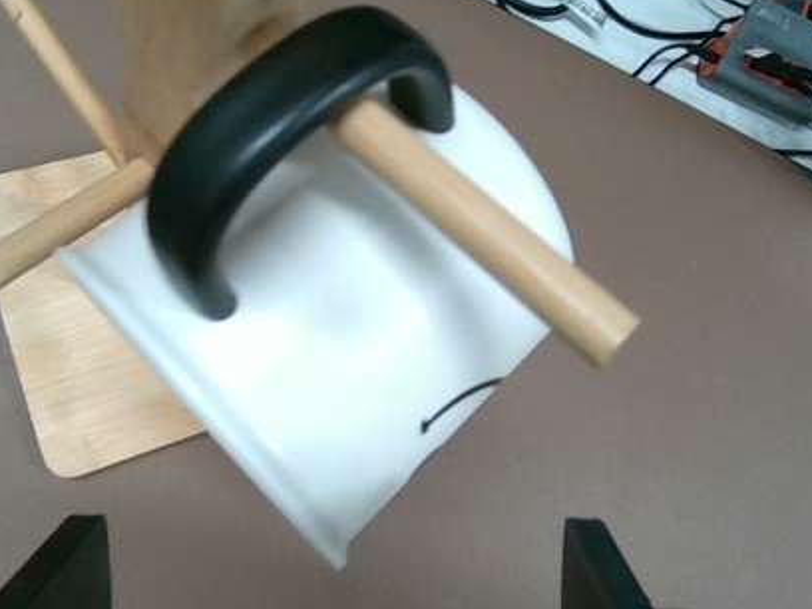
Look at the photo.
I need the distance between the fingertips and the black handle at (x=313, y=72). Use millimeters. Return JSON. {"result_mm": 103}
